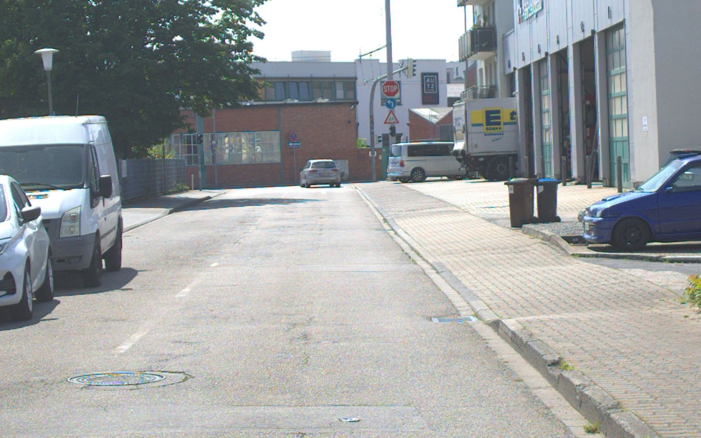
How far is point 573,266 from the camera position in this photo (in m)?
24.1

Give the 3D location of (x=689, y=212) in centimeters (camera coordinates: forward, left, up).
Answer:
(2520, -498, 10)

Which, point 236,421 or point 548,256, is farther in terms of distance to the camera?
point 548,256

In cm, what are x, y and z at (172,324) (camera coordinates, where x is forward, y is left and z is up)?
(1688, 176, -103)

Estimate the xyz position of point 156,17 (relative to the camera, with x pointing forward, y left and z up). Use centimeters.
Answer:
(6391, 727, 747)

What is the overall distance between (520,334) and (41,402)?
4924 millimetres

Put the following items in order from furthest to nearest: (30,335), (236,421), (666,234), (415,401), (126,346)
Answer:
(666,234) > (30,335) > (126,346) > (415,401) > (236,421)

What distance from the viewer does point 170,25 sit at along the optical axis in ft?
216

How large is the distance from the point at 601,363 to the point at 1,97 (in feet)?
182

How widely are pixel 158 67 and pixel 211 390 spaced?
52.6m

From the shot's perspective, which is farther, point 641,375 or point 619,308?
point 619,308

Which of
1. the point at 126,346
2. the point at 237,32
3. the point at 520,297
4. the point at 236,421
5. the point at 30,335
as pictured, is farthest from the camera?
the point at 237,32

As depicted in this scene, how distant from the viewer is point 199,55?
6510 cm

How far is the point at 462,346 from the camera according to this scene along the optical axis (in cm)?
1483

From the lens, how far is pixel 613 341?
13698mm

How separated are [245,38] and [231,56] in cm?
529

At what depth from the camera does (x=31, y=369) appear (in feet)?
43.4

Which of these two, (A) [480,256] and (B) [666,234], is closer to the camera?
(B) [666,234]

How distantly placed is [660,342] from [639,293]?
17.1ft

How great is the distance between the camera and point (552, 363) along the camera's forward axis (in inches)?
494

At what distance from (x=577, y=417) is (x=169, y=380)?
10.3ft

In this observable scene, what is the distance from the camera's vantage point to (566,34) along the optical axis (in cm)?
6328

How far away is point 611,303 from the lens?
17.8m
